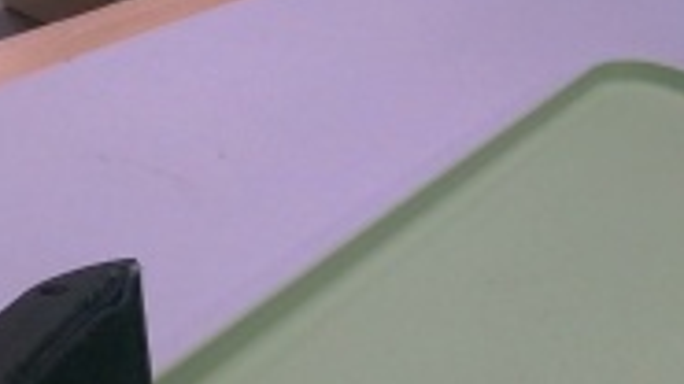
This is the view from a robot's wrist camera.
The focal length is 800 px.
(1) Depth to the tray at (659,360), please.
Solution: The camera is 25.3 centimeters from the tray at (659,360).
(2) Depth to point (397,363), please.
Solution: The camera is 25.3 centimeters from point (397,363).
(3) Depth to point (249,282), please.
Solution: The camera is 29.0 centimeters from point (249,282).
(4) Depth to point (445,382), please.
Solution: The camera is 24.5 centimeters from point (445,382).
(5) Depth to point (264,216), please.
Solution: The camera is 32.5 centimeters from point (264,216).
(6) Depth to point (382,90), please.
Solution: The camera is 42.3 centimeters from point (382,90).
